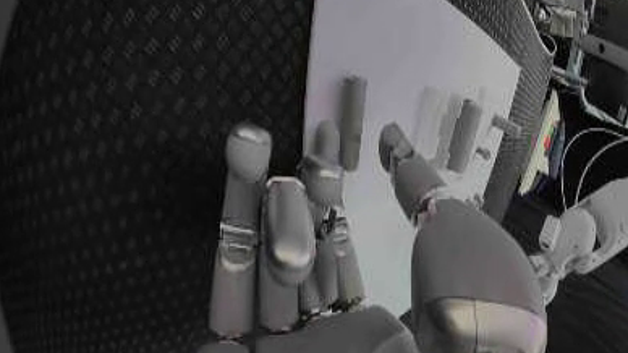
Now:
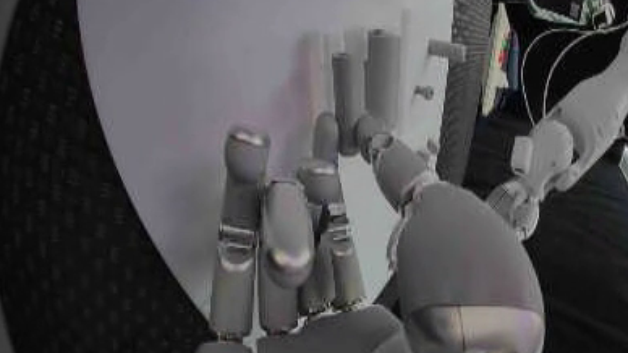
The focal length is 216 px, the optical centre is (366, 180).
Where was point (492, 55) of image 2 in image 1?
[538, 139]
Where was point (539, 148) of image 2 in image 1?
[566, 229]
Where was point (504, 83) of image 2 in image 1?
[545, 168]
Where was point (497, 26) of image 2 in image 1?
[547, 112]
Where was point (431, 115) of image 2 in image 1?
[483, 174]
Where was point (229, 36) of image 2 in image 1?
[391, 68]
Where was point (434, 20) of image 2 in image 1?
[500, 98]
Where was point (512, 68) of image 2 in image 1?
[554, 157]
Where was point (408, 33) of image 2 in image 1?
[482, 104]
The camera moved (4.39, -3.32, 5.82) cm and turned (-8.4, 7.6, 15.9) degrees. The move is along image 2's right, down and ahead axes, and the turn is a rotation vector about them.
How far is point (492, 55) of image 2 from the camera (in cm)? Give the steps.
Match in image 1: (538, 139)
Lens distortion: too large to triangulate
Depth by eye: about 109.0 cm
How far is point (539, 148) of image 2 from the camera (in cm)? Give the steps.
Match in image 1: (566, 229)
Lens distortion: too large to triangulate
Depth by eye: about 29.5 cm
